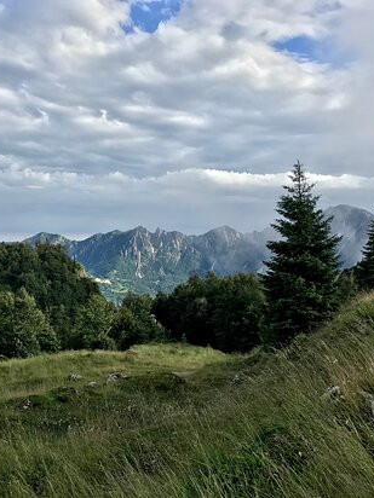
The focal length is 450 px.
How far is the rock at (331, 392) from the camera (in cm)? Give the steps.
Edge pixels: (321, 396), (342, 391)
Real size ≈ 24.5 cm
Apparent size = √((342 - 321)² + (396 - 391)²) = 22 px
Depth = focal length × real size / apparent size = 450 × 24.5 / 22 = 501.1 cm
